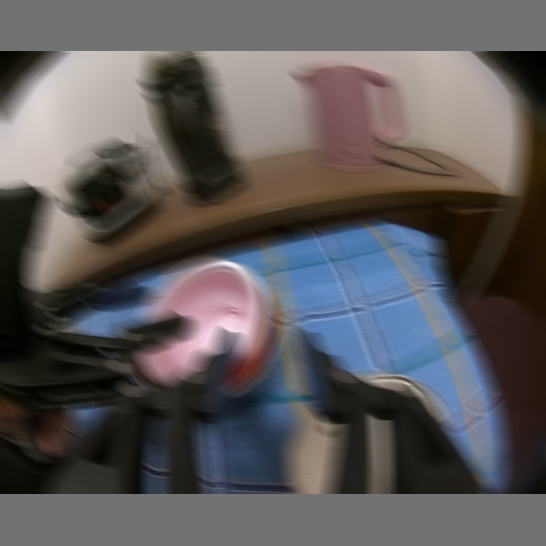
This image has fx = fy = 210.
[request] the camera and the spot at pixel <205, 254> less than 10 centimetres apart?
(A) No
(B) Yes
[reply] A
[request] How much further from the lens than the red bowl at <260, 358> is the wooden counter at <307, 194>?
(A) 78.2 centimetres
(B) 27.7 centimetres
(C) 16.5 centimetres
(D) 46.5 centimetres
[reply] C
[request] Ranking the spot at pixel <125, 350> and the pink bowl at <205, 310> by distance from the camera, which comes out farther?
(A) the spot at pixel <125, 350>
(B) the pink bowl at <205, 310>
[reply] B
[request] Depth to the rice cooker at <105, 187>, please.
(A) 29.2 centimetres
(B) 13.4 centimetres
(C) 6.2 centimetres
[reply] A
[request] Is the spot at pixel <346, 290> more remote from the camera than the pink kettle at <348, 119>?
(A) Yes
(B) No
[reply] B
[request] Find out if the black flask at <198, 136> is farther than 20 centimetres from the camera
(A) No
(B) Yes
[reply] B
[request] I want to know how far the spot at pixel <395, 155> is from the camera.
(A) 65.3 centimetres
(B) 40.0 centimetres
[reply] B
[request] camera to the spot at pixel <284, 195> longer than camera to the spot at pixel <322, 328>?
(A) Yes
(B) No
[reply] A
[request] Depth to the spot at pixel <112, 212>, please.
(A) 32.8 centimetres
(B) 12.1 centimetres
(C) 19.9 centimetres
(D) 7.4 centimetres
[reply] A
